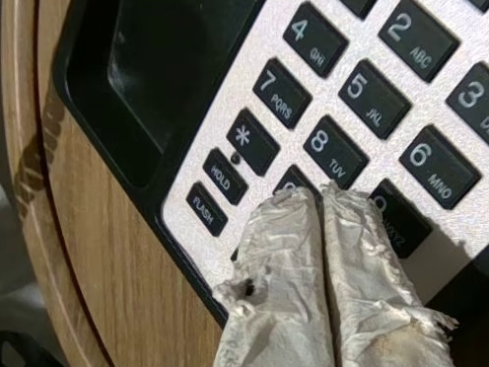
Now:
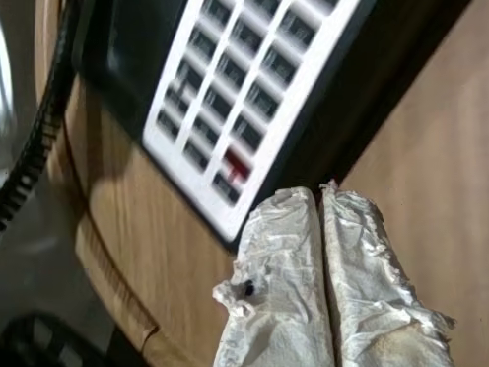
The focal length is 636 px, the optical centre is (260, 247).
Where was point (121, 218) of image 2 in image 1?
[122, 298]
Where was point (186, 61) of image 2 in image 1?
[256, 133]
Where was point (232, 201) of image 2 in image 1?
hidden
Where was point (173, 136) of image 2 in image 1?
[222, 244]
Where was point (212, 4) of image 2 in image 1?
[317, 47]
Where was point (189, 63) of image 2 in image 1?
[262, 137]
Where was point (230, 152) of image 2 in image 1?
hidden
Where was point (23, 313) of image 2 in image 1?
out of view
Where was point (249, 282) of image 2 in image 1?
on the gripper
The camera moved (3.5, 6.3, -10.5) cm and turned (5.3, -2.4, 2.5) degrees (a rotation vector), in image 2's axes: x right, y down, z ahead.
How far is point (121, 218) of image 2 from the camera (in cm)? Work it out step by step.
Same point in image 1: (122, 298)
Lens distortion: small
Without the rotation = (122, 298) rotated by (-5.3, 2.4, -2.5) degrees = (152, 363)
Shift in y = 363 - 218 = 145 px
Pixels from centre = 363 - 247 = 116 px
Depth = (focal length · move down - pixels from centre · move ahead) / shift = (636 · 6.3 - 116 · (-10.5)) / 145 = (4006.8 - (-1218)) / 145 = 5224.8 / 145 = 36.0 cm
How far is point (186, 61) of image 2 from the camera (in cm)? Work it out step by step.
Same point in image 1: (256, 133)
Lens distortion: small
Without the rotation = (256, 133) rotated by (-5.3, 2.4, -2.5) degrees = (279, 193)
Shift in y = 193 - 61 = 132 px
Pixels from centre = 193 - 247 = -54 px
Depth = (focal length · move down - pixels from centre · move ahead) / shift = (636 · 6.3 - (-54) · (-10.5)) / 132 = (4006.8 - 567) / 132 = 3439.8 / 132 = 26.1 cm
